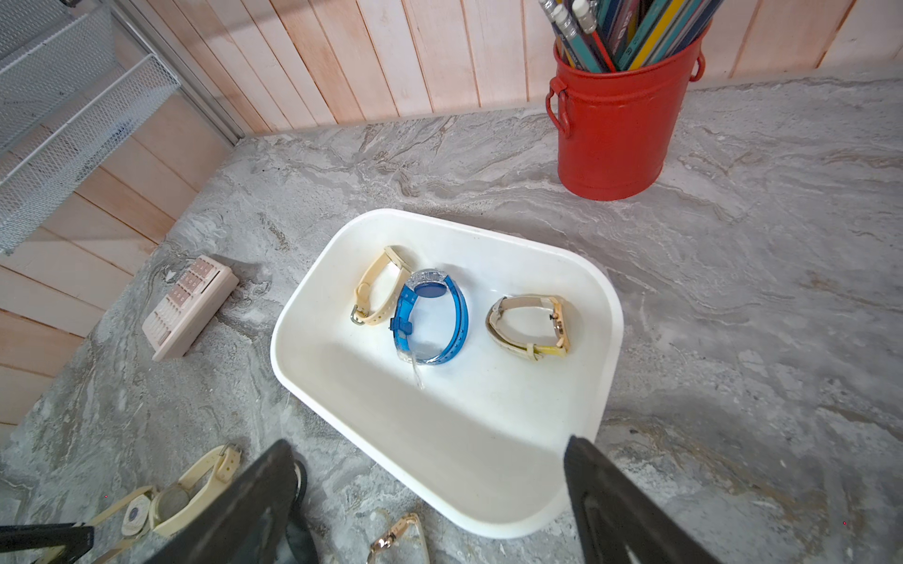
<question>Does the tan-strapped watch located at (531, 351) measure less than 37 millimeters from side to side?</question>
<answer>No.</answer>
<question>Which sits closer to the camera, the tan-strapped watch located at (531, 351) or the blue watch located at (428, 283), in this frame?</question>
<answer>The tan-strapped watch.</answer>
